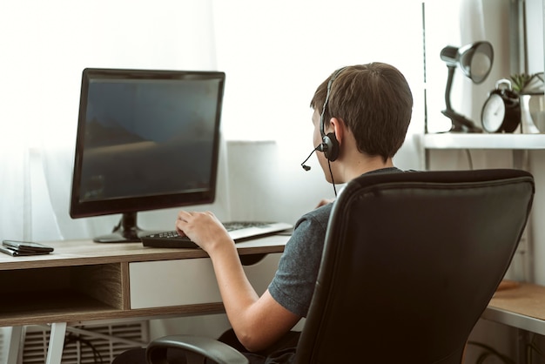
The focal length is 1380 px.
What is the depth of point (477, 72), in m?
4.07
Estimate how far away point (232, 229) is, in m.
3.53
